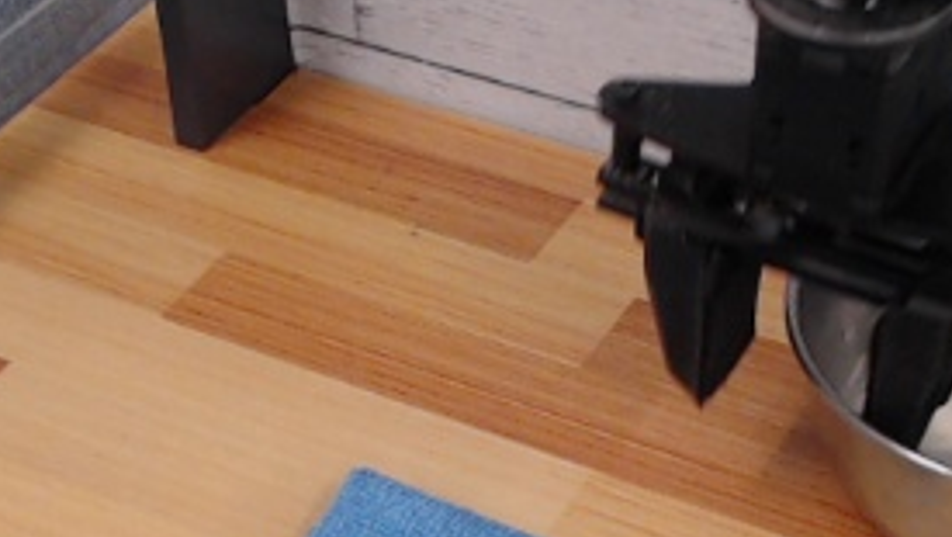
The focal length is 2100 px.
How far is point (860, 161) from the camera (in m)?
0.396
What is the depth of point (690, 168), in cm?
43.1
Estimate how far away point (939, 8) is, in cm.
37.3
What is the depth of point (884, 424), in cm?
43.9
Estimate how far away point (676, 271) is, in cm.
43.8
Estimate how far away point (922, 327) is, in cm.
41.3
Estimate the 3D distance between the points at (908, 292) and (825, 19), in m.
0.067
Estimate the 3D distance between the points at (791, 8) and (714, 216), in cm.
6.6
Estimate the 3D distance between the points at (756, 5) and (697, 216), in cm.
6.1
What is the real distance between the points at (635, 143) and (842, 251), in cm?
4.9
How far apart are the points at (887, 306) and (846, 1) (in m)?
0.069
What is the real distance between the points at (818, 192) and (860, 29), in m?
0.044
